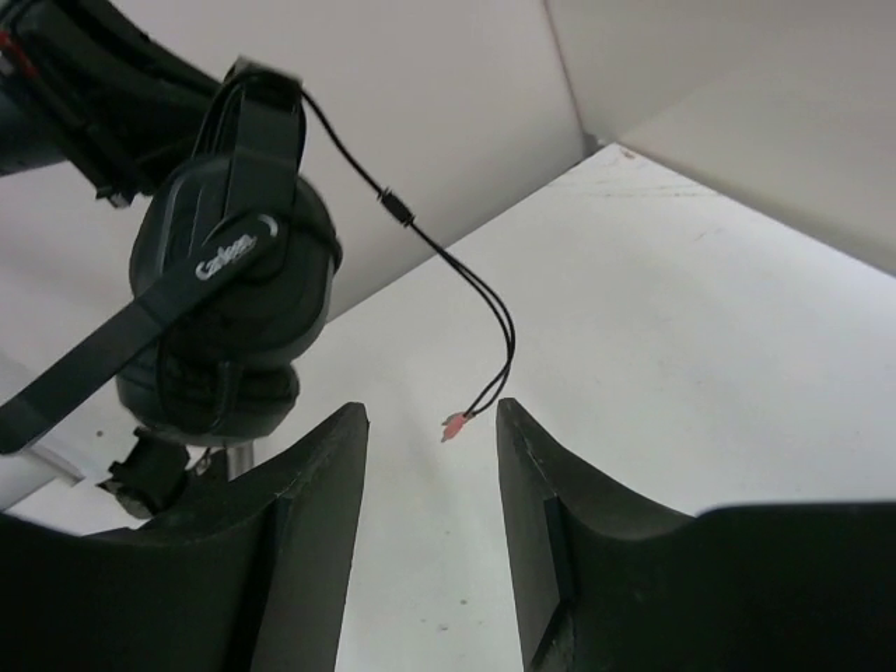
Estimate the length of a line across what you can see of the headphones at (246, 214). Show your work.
Actual size ≈ 15.7 cm
Edge pixels: (187, 443), (283, 76)
Apparent size = √((283 - 187)² + (443 - 76)²) = 379 px
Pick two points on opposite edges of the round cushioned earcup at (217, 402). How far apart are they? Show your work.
Actual size ≈ 6.0 cm
Edge pixels: (118, 388), (287, 412)
Apparent size = √((287 - 118)² + (412 - 388)²) = 171 px
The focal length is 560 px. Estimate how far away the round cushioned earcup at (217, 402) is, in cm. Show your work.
Distance from the camera = focal length · actual size / apparent size = 560 · 6.0 / 171 = 19.6 cm
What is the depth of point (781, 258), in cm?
57.7
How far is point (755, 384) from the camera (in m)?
0.495
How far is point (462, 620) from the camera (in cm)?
46.8
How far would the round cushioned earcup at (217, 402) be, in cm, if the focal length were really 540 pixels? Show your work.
Distance from the camera = focal length · actual size / apparent size = 540 · 6.0 / 171 = 18.9 cm
